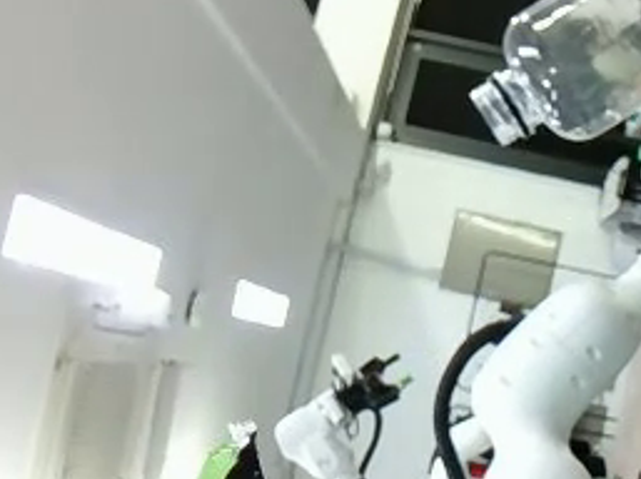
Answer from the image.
Question: As seen in the photo, which lies farther from the camera: the surface at (31, 208) or the surface at (91, 432)? Reply in plain English.
Answer: I'd go with the surface at (91, 432).

Question: As seen in the photo, which lies farther from the camera: the surface at (101, 203) or the surface at (203, 370)? Reply in plain English.
Answer: I'd go with the surface at (203, 370).

Question: As seen in the photo, which lies farther from the camera: the surface at (457, 190) or the surface at (285, 268)? Reply in plain English.
Answer: I'd go with the surface at (457, 190).

Question: depth of the surface at (589, 175)
Reply in plain English.
Answer: I'd say 5.70 m.

Question: Judging from the image, how far is the surface at (203, 370) from the surface at (285, 268)? Reply in plain English.
Answer: About 1.04 m, straight-line.

